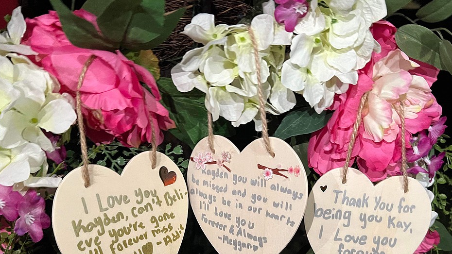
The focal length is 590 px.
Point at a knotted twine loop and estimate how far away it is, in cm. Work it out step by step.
Position in the image: (81, 123)
Endpoints: (84, 186), (88, 58)
Span in the image = √((88 − 84)² + (186 − 58)²) = 128 px
Physical span ≈ 9.1 cm
Depth = focal length × physical span ÷ span in the image = 590 × 9.1 ÷ 128 = 41.9 cm
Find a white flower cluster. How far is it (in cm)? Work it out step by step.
Position in the image: (235, 68)
Endpoints: (184, 32), (294, 100)
Span in the image = √((294 − 184)² + (100 − 32)²) = 129 px
Physical span ≈ 9.4 cm
Depth = focal length × physical span ÷ span in the image = 590 × 9.4 ÷ 129 = 43.0 cm
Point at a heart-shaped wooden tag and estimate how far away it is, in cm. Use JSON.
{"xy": [123, 224], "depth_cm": 44.6}
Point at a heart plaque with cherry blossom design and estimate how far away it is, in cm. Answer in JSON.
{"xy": [247, 198], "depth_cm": 46.7}
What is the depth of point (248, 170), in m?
0.46
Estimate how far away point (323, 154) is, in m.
0.47
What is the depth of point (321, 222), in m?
0.47
